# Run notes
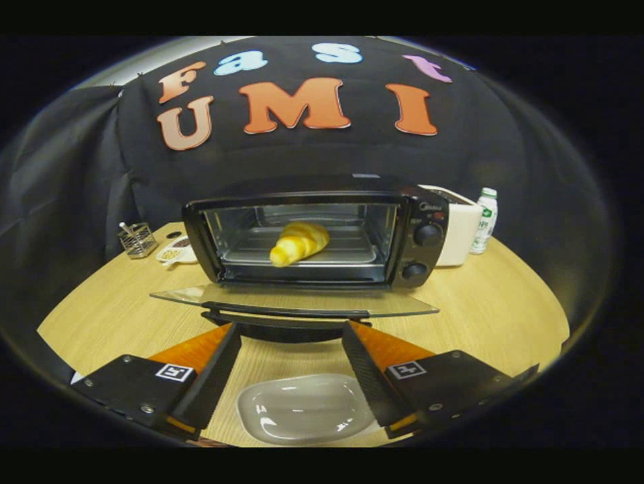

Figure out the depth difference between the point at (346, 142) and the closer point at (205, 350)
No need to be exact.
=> Just about 0.62 m.
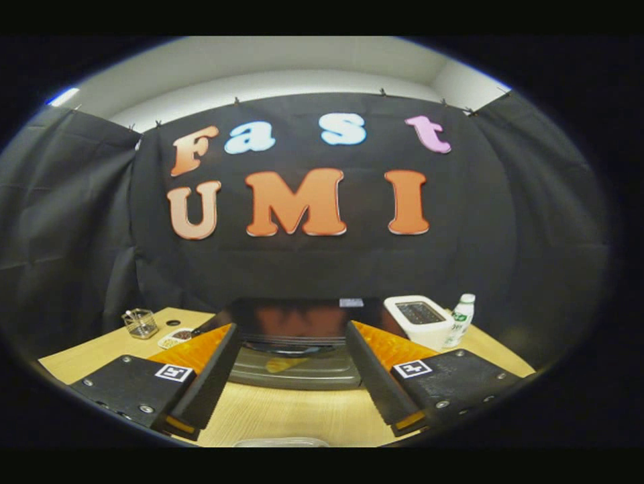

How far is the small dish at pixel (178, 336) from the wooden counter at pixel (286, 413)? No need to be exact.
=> Somewhere around 0.52 m.
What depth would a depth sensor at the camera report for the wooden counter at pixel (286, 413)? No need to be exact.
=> It's 0.26 m away.
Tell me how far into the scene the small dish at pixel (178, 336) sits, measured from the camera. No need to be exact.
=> Around 0.56 m.
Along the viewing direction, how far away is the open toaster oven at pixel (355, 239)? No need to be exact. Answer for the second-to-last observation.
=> Somewhere near 0.40 m.
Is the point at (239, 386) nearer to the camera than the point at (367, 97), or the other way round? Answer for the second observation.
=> The closer one is the point at (239, 386).
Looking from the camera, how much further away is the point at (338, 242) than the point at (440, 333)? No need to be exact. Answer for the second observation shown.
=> Depth difference is 0.43 m.
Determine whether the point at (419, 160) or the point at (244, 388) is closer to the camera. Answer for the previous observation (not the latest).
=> It looks like the point at (244, 388) is nearer.
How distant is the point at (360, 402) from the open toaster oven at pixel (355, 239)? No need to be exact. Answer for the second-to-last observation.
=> I'd say 0.30 m.
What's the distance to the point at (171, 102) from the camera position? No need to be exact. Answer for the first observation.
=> 0.58 m.
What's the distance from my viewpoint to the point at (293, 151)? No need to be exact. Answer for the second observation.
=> Roughly 0.82 m.
